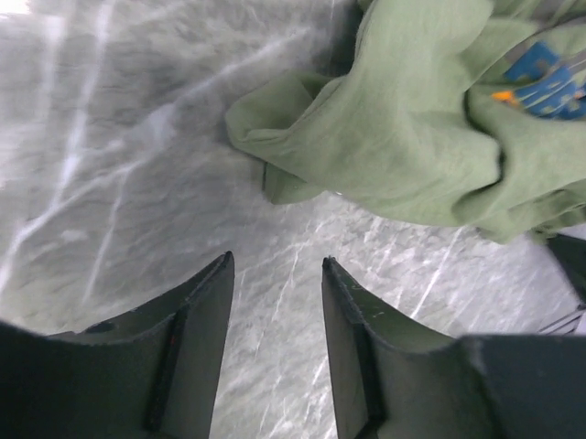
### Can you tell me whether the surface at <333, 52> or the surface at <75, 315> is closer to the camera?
The surface at <75, 315>.

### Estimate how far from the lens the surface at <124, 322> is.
78 mm.

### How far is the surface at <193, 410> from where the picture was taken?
93 mm.

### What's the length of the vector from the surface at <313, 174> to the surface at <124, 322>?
93 mm.

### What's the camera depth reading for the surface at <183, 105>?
146 mm.

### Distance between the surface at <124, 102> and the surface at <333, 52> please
101 mm.

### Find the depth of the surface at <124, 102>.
134 mm.

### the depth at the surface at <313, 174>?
148 mm.

